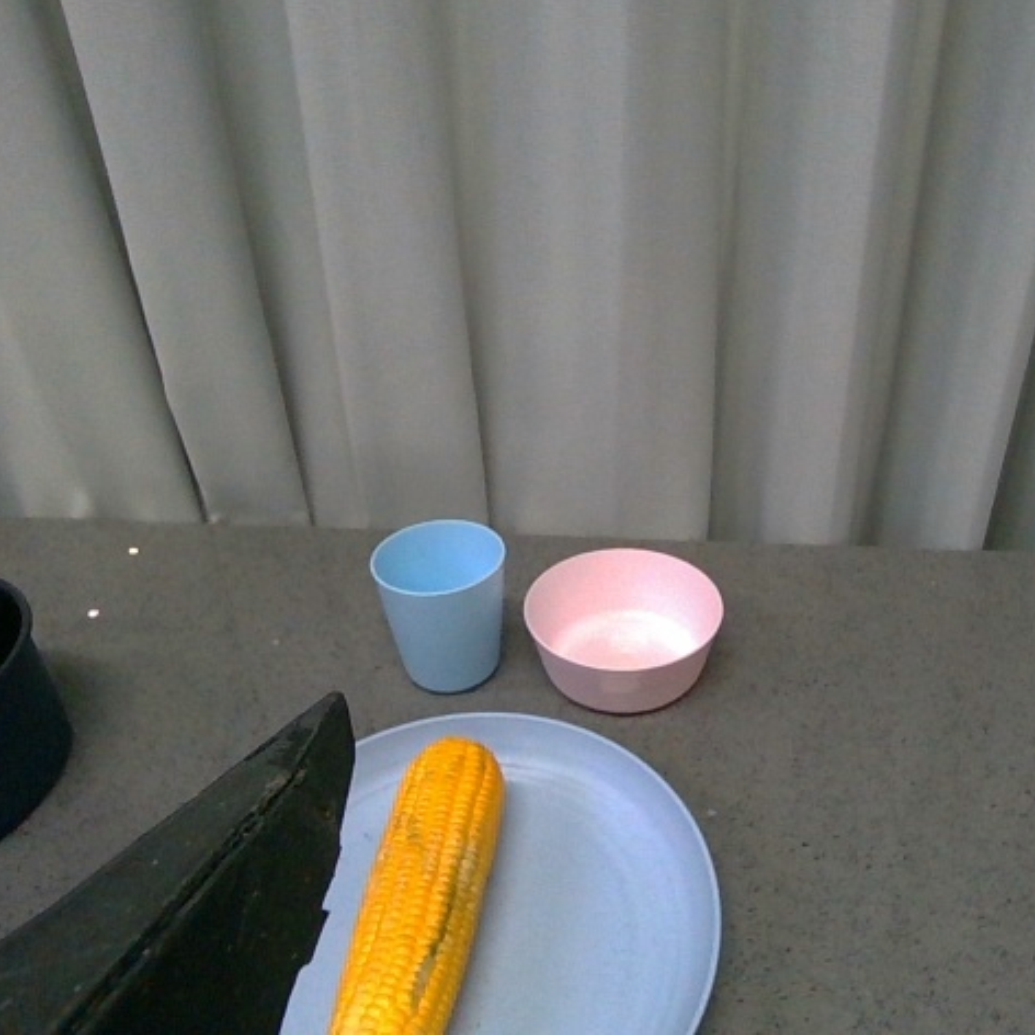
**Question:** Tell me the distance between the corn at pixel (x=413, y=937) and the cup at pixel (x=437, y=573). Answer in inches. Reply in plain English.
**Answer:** The estimated distance from the cup at pixel (x=437, y=573) to the corn at pixel (x=413, y=937) is 9.9 inches.

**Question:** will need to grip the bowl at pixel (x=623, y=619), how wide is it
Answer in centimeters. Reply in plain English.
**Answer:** The width across the bowl at pixel (x=623, y=619) works out to 11.5 centimeters.

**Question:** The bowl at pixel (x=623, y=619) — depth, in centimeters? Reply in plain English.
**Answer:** In camera coordinates, the bowl at pixel (x=623, y=619) has a depth of 58.2 centimeters.

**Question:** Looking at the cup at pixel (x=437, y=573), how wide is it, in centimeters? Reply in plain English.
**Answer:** Width-wise, the cup at pixel (x=437, y=573) comes in at 6.6 centimeters.

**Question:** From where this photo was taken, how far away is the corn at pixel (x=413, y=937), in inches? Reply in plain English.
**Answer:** Seen from the camera, the corn at pixel (x=413, y=937) lies at a depth of 13.2 inches.

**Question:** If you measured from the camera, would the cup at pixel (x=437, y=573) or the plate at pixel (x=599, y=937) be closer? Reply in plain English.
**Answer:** Comparing the cup at pixel (x=437, y=573) with the plate at pixel (x=599, y=937), the nearer to the camera is the plate.

